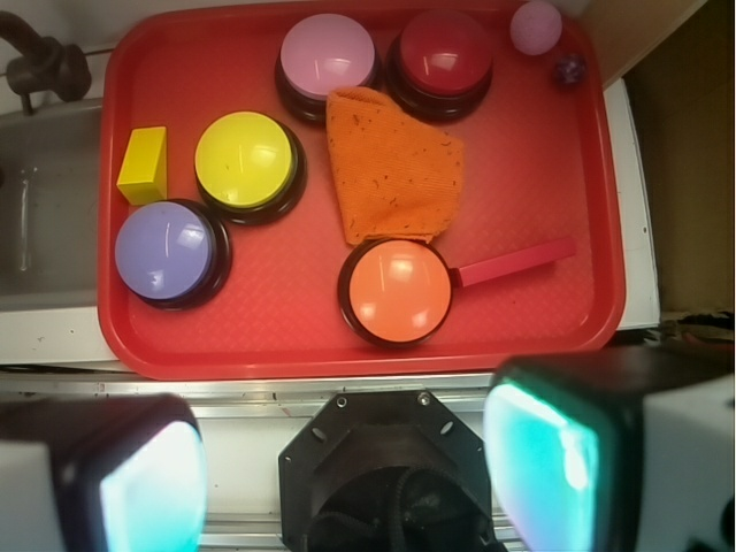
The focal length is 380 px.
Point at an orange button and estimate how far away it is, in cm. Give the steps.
Position in the image: (396, 290)
Opposite edges: (337, 293), (452, 293)
Span in pixels = 452 − 337 = 115 px
Physical span ≈ 8.2 cm
Depth = focal length × physical span / span in pixels = 380 × 8.2 / 115 = 27.1 cm
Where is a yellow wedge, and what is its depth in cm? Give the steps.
Position in the image: (143, 166)
Opposite edges: (121, 166), (166, 166)
Span in pixels = 166 − 121 = 45 px
Physical span ≈ 3.3 cm
Depth = focal length × physical span / span in pixels = 380 × 3.3 / 45 = 27.9 cm
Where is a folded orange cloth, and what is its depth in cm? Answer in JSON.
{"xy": [391, 168], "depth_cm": 26.9}
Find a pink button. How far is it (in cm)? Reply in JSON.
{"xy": [327, 55], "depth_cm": 27.6}
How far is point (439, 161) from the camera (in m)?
0.273
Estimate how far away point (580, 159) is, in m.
0.309
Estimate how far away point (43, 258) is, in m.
0.304
